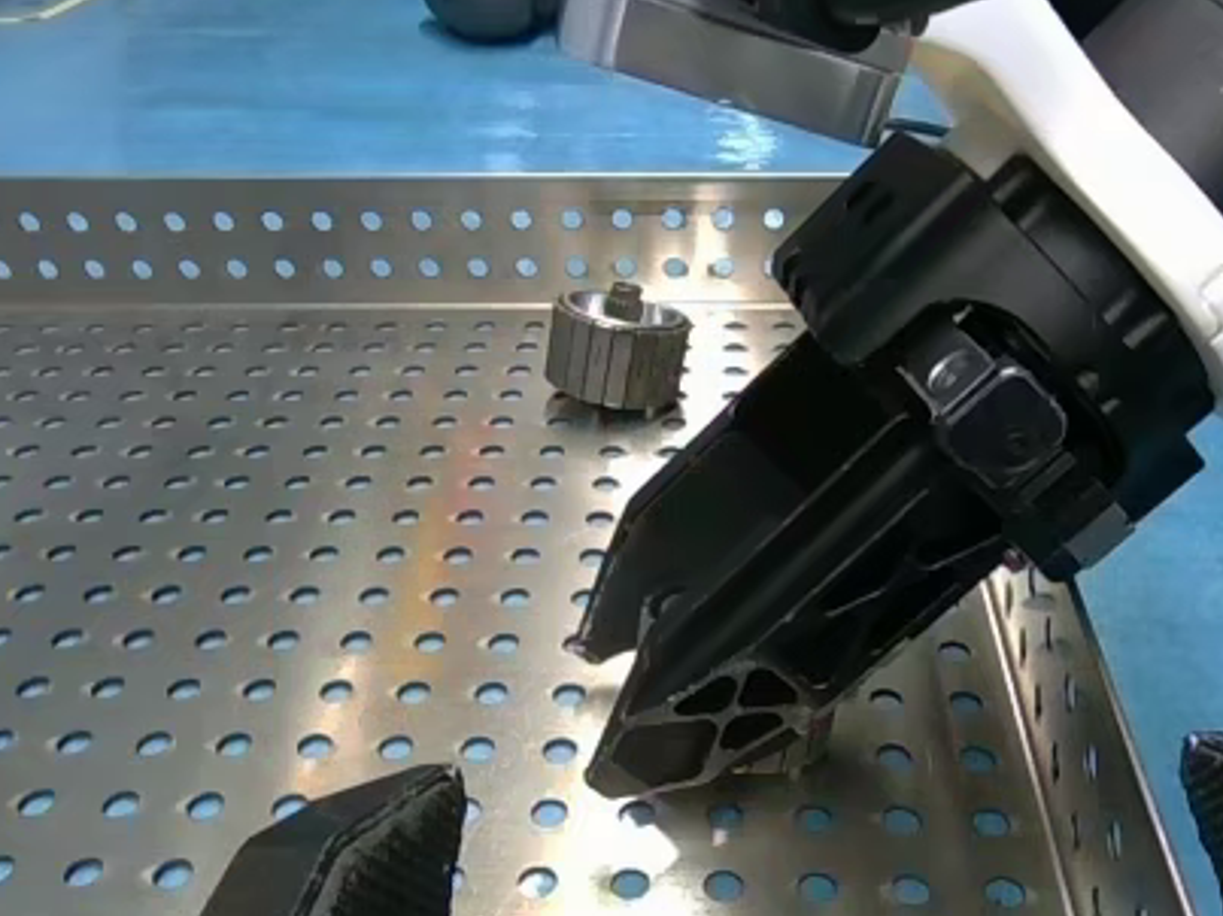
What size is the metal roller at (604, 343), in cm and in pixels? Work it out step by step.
True span ≈ 3.5 cm
Edges: (550, 336), (685, 354)
Span in pixels = √((685 − 550)² + (354 − 336)²) = 136 px
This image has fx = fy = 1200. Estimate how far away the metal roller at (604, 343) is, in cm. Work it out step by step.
Depth = focal length × true span / span in pixels = 1200 × 3.5 / 136 = 30.9 cm
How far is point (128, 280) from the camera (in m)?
0.358
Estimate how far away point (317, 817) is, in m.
0.088
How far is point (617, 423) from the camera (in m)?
0.319
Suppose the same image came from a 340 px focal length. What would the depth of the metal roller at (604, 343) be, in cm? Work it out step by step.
Depth = focal length × true span / span in pixels = 340 × 3.5 / 136 = 8.8 cm
